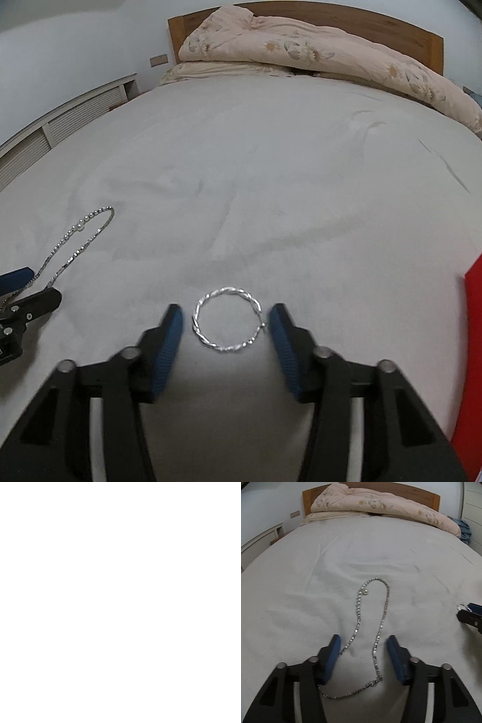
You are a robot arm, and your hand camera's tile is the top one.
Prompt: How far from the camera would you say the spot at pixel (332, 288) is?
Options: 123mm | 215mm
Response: 123mm

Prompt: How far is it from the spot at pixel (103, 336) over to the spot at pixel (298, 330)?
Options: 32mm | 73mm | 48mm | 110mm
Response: 110mm

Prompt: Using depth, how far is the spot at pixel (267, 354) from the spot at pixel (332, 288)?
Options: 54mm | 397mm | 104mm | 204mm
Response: 54mm

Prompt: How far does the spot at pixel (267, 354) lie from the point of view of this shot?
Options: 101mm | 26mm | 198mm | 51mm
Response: 101mm

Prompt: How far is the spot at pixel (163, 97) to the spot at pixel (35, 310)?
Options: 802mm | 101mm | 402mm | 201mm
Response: 802mm

